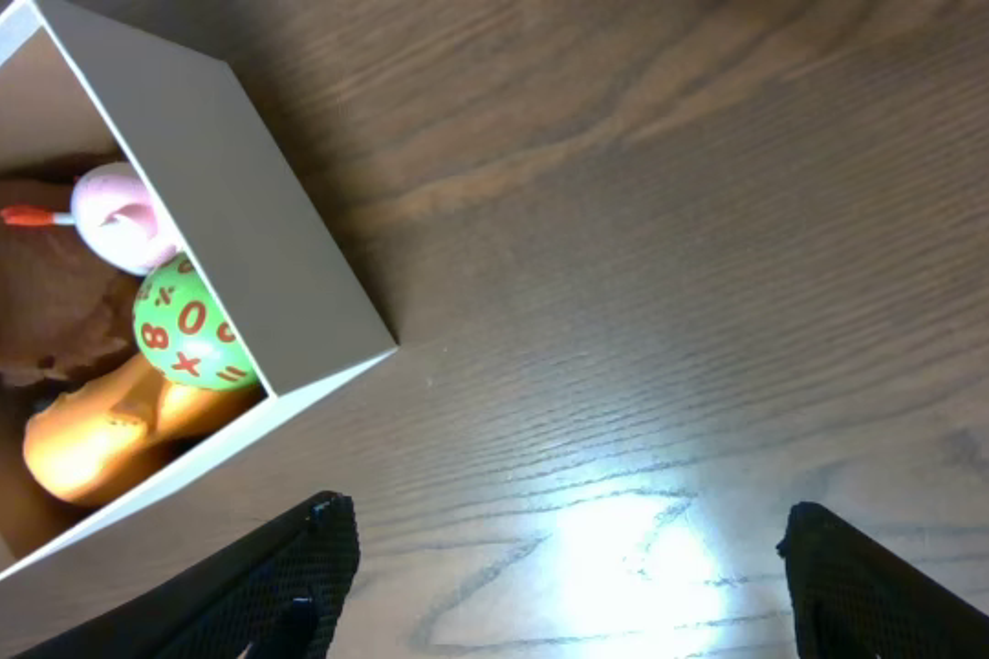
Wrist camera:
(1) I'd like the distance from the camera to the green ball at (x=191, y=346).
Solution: Roughly 24.0cm.
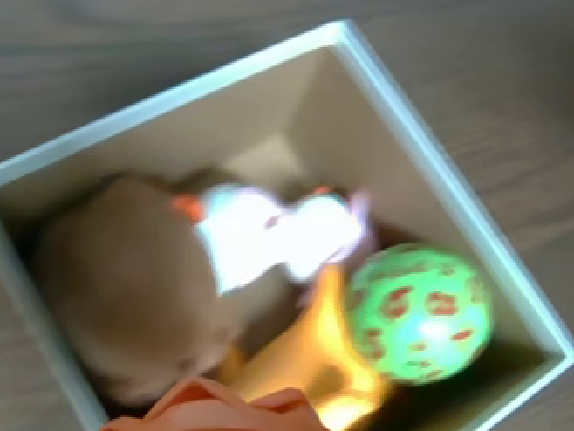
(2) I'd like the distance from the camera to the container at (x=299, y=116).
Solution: Roughly 32.3cm.
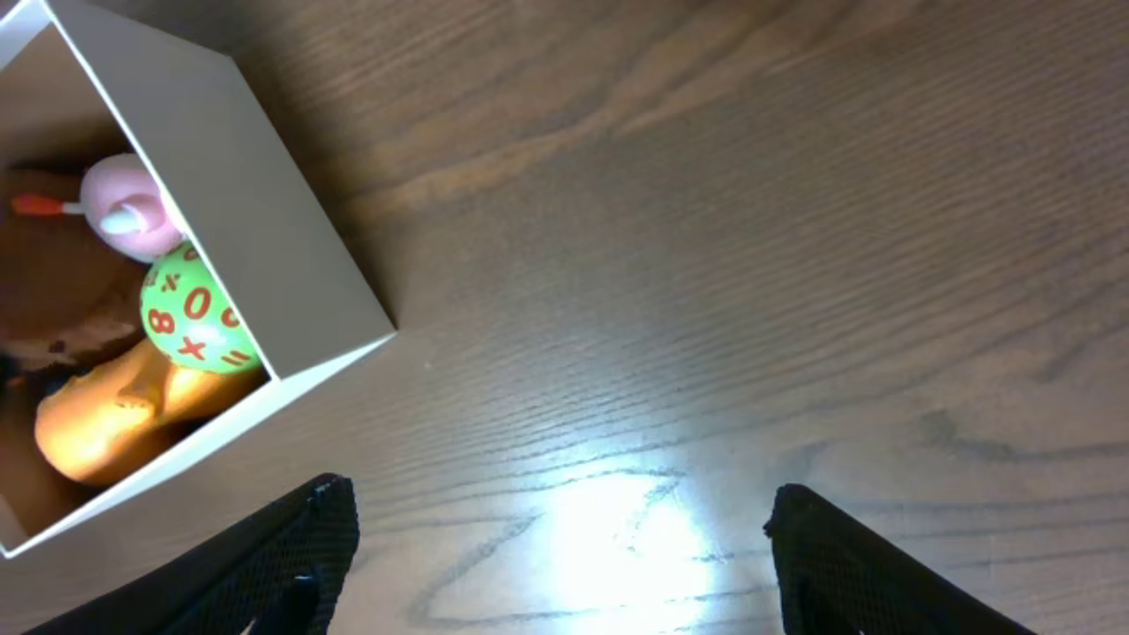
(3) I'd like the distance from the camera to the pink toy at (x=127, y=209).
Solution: Roughly 28.4cm.
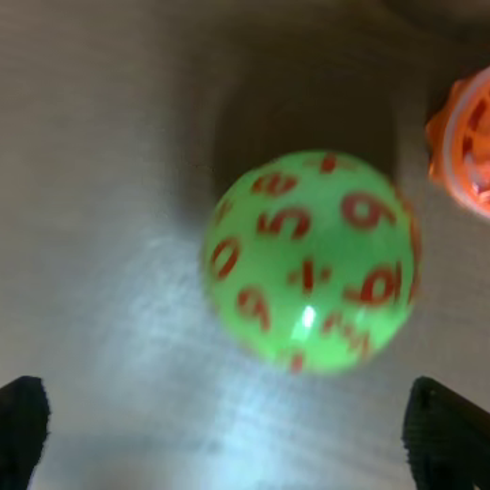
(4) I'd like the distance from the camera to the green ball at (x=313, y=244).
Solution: Roughly 10.5cm.
